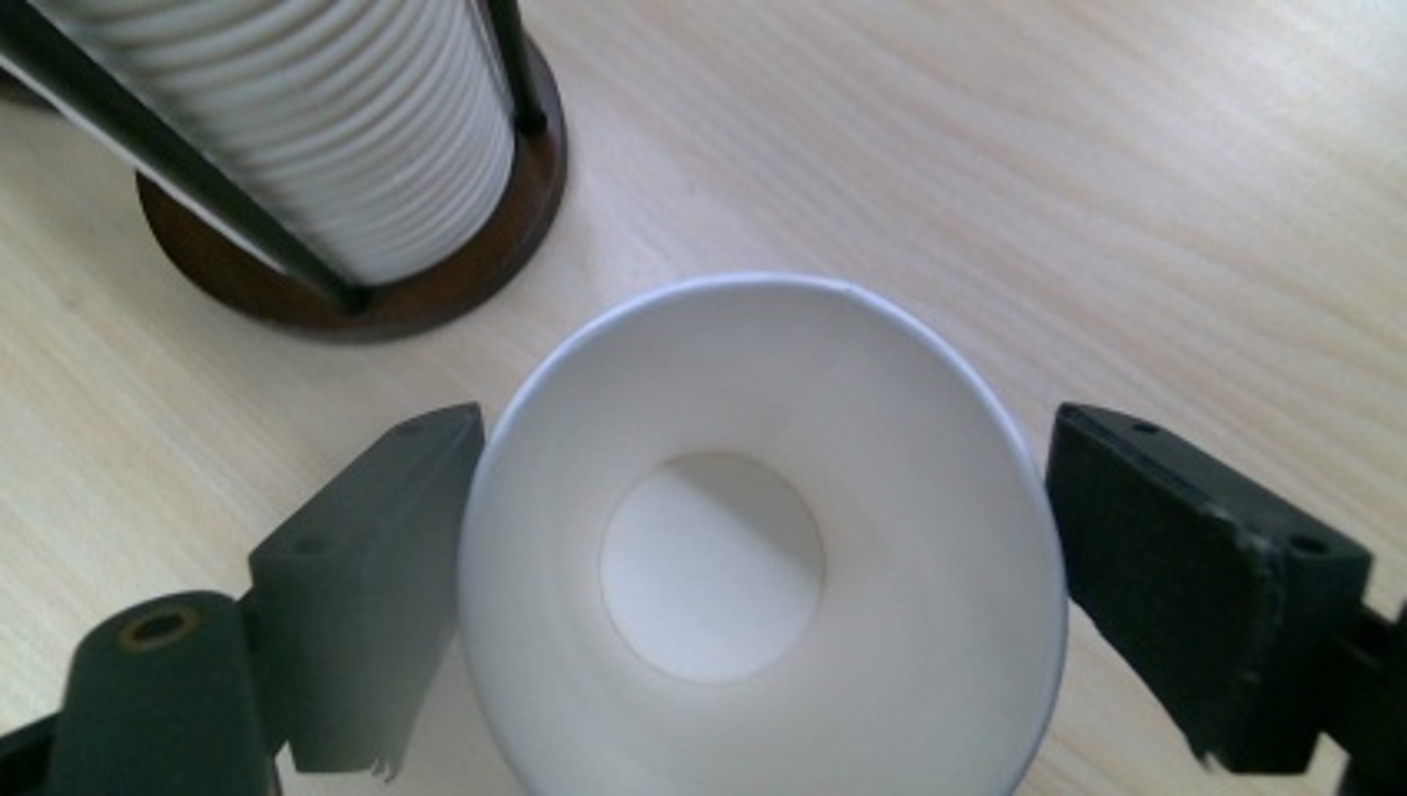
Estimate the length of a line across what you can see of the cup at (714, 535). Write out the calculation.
Actual size ≈ 7.0 cm
Opposite edges: (466, 535), (1053, 535)
Size in the image = 1053 − 466 = 587 px
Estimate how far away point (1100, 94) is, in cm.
21.3
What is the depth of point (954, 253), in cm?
19.9
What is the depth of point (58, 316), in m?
0.180
